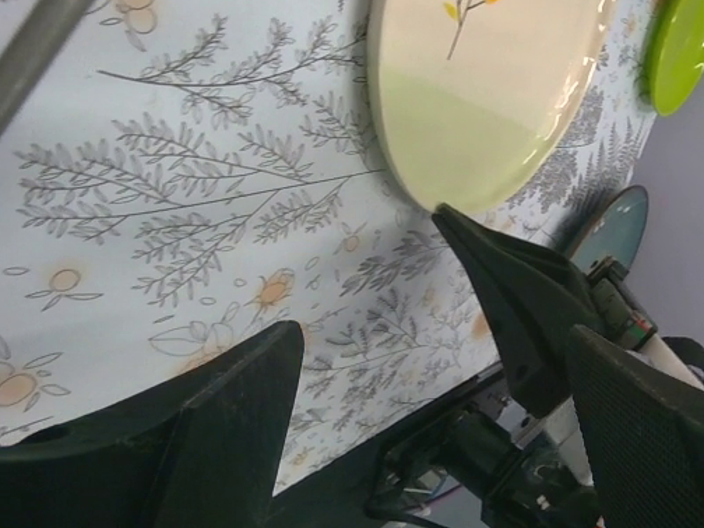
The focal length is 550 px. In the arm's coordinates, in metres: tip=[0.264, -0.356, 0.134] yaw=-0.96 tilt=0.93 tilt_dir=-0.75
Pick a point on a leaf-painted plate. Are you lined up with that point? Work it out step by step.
Leaf-painted plate: pixel (490, 18)
Going straight down, the gripper lands at: (192, 196)
Offset right in the image ≈ 0.168 m
Offset up in the image ≈ 0.027 m
Image right, in the arm's axes = (cos(yaw), sin(yaw)) = (cos(-0.96), sin(-0.96)) = (0.574, -0.819)
Image up, in the arm's axes = (-sin(yaw), cos(yaw)) = (0.819, 0.574)
Move = offset right · image right + offset up · image up = 0.168 · (0.574, -0.819) + 0.027 · (0.819, 0.574) = (0.119, -0.122) m
Goal = tip + move = (0.264, -0.356) + (0.119, -0.122) = (0.383, -0.478) m
Length of the move = √(0.119² + (-0.122)²) = 0.170 m
Lined up (within 0.02 m)? 0.170 ≥ 0.02, so no
